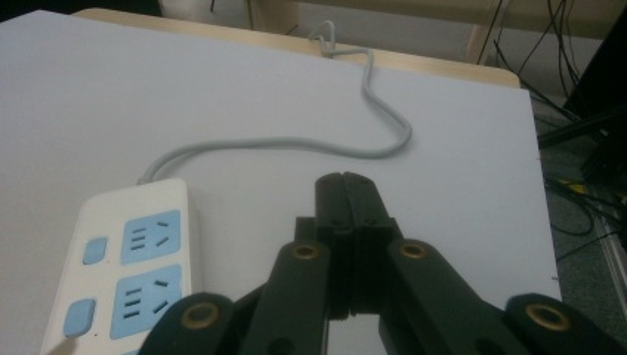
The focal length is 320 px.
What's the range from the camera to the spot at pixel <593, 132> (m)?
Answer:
1.125 m
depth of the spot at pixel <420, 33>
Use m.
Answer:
2.153 m
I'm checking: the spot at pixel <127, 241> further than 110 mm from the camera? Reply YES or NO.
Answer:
YES
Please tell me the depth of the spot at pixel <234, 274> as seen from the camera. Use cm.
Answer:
21.0 cm
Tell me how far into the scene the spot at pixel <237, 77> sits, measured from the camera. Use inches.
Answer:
15.4 in
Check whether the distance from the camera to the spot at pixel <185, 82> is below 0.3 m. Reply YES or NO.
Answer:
NO
